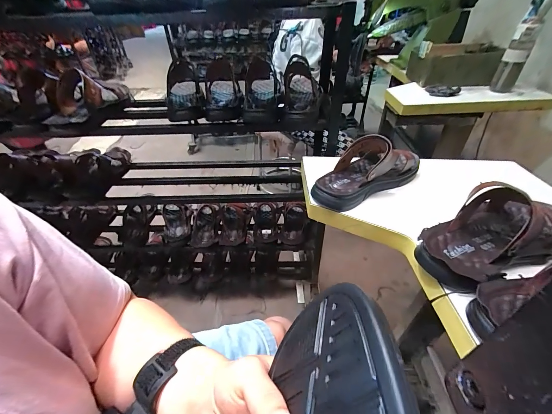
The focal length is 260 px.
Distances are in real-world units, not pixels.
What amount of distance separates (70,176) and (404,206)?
972 millimetres

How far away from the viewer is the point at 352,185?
501 mm

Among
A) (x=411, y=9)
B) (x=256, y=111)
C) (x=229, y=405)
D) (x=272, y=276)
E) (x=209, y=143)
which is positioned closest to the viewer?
(x=229, y=405)

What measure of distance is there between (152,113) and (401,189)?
66.6 centimetres

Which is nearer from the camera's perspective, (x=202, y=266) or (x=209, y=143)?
(x=202, y=266)

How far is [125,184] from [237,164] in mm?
384

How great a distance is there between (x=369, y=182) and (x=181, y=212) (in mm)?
741

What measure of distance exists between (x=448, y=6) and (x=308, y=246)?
1387mm

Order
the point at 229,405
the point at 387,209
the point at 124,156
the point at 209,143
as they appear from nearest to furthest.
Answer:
the point at 229,405 → the point at 387,209 → the point at 124,156 → the point at 209,143

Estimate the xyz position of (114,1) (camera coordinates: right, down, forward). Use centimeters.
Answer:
(-29.1, -37.0, 45.8)

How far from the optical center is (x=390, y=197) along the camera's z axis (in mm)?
532

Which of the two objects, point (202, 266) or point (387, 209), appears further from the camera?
point (202, 266)

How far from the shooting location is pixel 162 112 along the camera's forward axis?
70.2 cm

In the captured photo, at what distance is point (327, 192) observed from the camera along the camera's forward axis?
18.43 inches

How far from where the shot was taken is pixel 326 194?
469mm

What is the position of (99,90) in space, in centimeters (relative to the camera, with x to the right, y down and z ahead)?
(-46.4, -30.5, 66.9)

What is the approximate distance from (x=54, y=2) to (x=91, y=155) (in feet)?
1.301

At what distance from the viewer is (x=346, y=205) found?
467 millimetres

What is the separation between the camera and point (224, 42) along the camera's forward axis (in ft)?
5.423

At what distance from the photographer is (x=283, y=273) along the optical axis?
114.1 centimetres

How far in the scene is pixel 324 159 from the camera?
0.654 m

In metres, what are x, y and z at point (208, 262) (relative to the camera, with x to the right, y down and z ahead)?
(-0.299, 0.249, 1.137)
